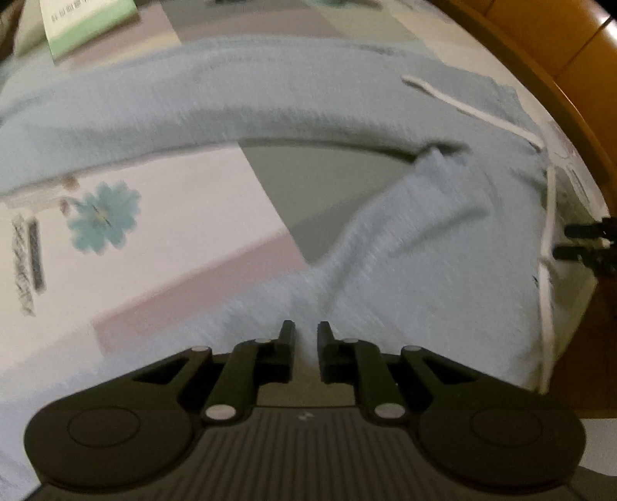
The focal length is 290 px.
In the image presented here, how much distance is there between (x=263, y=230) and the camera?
0.22 metres

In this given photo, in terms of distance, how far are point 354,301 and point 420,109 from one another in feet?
0.89

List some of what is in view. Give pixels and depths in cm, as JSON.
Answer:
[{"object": "patterned bedsheet", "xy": [103, 219], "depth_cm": 20.1}]

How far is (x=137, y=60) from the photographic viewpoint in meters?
0.26

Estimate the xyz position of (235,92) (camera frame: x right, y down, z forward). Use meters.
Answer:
(-0.073, -0.177, 0.262)

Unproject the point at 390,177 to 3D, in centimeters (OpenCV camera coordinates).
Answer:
(8.3, -7.7, 25.7)

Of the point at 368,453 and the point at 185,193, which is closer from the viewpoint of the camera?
the point at 368,453

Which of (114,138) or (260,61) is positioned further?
(260,61)

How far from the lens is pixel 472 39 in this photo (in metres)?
0.49

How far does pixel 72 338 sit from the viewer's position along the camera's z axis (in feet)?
0.54

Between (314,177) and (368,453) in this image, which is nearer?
(368,453)

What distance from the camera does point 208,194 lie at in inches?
8.82

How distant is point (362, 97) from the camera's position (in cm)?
29.1

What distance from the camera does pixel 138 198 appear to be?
213 mm

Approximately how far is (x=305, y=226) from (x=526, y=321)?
26.1cm

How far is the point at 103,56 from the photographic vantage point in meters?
0.26

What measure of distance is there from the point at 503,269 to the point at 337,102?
0.26 metres

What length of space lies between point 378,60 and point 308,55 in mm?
107
